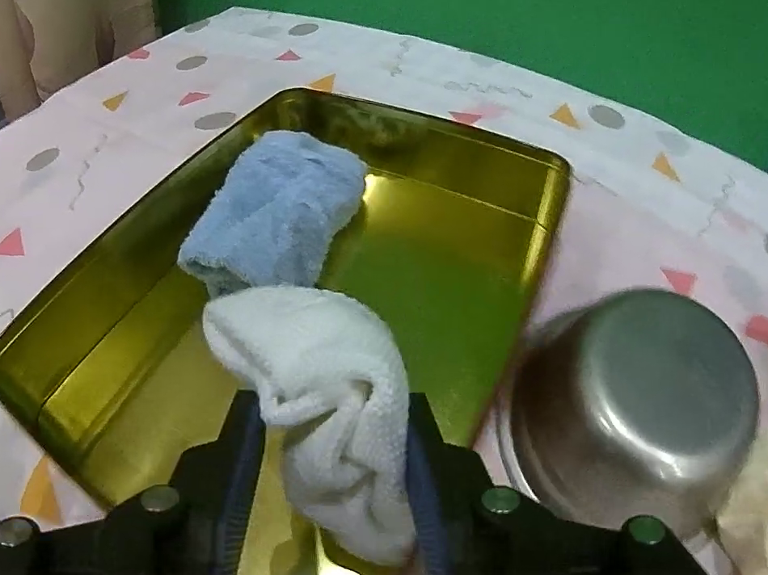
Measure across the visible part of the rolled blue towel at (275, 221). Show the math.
Actual span ≈ 6.2 cm
Endpoints: (219, 188), (327, 252)
Span in pixels = √((327 - 219)² + (252 - 188)²) = 126 px
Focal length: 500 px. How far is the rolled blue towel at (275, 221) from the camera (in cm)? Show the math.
Depth = focal length × actual span / span in pixels = 500 × 6.2 / 126 = 24.6 cm
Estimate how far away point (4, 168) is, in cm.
35.2
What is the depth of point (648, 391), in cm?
14.7
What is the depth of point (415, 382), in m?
0.205
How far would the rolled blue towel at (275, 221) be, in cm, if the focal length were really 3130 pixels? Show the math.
Depth = focal length × actual span / span in pixels = 3130 × 6.2 / 126 = 154.0 cm
